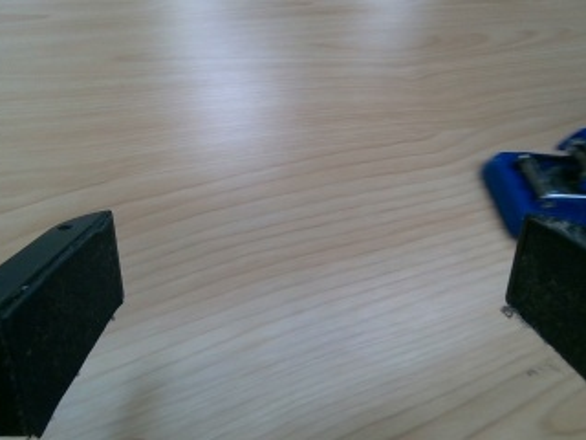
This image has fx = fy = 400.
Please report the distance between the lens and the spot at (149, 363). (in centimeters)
About 11.6 cm from the camera.
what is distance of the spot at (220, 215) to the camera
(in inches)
Estimated at 6.1 in.
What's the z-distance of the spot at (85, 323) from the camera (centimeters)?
The depth is 7.2 cm.
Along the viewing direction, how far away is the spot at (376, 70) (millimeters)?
The depth is 243 mm.
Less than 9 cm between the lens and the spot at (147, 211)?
No
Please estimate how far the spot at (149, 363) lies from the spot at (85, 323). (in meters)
It comes to 0.050 m.
